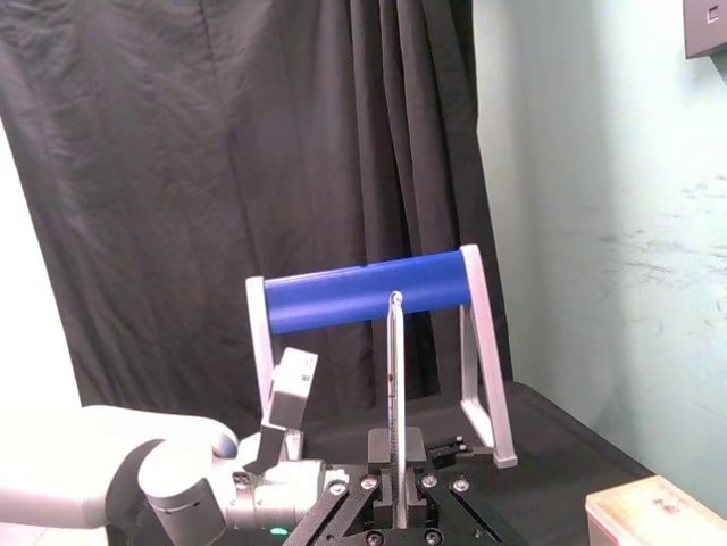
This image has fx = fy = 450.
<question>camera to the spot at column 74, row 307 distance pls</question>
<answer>4.5 feet.</answer>
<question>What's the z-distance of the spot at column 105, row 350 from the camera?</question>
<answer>4.5 feet.</answer>
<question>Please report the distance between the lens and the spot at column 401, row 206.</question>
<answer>3.6 feet.</answer>
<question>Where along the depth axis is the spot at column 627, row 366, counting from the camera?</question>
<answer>3.0 feet.</answer>
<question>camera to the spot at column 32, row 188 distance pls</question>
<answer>4.4 feet.</answer>
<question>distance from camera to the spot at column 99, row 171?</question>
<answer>4.3 feet.</answer>
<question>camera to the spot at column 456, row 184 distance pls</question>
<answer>2.9 feet.</answer>
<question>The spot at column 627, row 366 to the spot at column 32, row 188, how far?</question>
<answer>5.5 feet.</answer>
